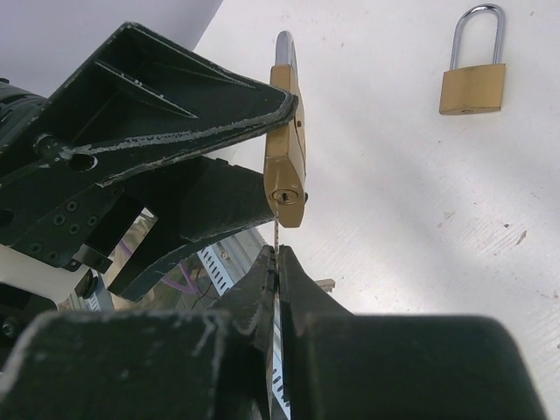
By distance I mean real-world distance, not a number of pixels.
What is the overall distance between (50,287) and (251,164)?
387 millimetres

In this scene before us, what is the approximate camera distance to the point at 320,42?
480 mm

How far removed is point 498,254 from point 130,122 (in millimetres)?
343

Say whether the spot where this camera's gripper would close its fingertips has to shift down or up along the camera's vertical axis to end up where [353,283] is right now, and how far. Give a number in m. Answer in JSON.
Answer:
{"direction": "down", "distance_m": 0.070}

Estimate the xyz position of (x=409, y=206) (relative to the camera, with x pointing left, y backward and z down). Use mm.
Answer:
(-146, -385, -6)

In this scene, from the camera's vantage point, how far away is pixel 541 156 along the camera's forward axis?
0.317 metres

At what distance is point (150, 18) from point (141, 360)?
2.535 feet

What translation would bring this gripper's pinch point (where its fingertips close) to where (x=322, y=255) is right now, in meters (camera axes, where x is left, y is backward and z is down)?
(-0.055, -0.297, 0.038)

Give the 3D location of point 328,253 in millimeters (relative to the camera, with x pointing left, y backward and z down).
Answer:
(-61, -441, 53)

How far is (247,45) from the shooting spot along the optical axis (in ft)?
1.867

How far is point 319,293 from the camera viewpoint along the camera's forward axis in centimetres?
9.2

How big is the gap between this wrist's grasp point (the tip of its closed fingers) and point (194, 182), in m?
0.090

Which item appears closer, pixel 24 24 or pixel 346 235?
pixel 346 235

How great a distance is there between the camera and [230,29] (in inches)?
23.59

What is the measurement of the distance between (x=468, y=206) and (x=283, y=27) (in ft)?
1.257

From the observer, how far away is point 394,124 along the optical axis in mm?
405

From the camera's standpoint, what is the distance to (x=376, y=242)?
40.4 centimetres

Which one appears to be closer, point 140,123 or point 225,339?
point 225,339

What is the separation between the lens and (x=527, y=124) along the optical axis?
326 mm

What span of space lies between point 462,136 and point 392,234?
12.8 cm

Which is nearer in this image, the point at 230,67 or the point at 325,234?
the point at 325,234

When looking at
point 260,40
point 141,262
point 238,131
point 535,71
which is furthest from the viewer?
point 260,40

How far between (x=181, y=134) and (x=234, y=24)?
0.556m

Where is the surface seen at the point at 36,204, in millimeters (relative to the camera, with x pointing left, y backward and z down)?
(90, -123, -3)

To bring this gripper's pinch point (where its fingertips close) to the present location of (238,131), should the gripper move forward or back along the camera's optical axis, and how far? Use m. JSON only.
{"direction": "back", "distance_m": 0.019}

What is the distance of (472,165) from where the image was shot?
0.351 m

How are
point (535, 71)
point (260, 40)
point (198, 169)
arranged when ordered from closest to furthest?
point (198, 169), point (535, 71), point (260, 40)
